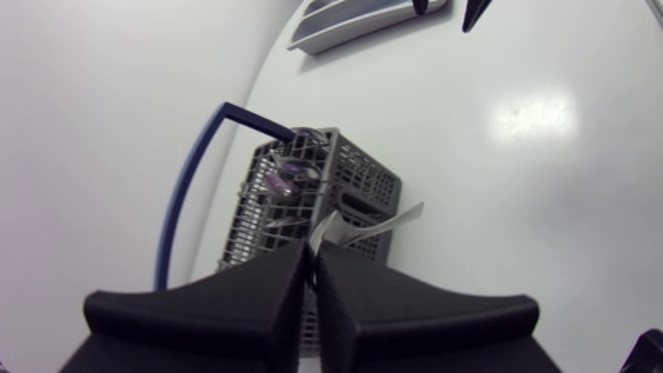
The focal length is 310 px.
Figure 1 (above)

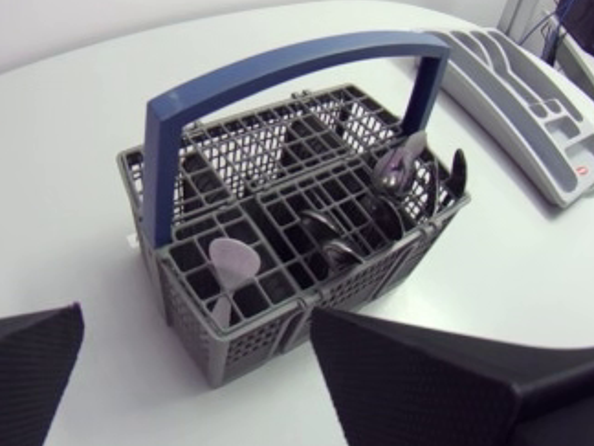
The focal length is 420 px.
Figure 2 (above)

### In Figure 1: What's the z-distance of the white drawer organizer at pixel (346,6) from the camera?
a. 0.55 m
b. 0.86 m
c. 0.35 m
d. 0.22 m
a

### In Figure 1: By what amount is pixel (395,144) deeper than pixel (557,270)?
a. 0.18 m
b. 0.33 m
a

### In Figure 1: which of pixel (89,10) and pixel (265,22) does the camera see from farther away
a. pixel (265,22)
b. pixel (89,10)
a

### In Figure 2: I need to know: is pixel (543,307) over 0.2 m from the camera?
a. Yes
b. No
a

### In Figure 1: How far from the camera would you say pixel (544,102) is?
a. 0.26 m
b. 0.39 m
a

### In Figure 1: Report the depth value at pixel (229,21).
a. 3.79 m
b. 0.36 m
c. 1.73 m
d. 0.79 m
d

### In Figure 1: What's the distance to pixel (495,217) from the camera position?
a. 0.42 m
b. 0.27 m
b

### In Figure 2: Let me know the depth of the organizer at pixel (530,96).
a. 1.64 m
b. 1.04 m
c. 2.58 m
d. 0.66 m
d

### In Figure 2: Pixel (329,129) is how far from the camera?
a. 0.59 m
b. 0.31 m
b

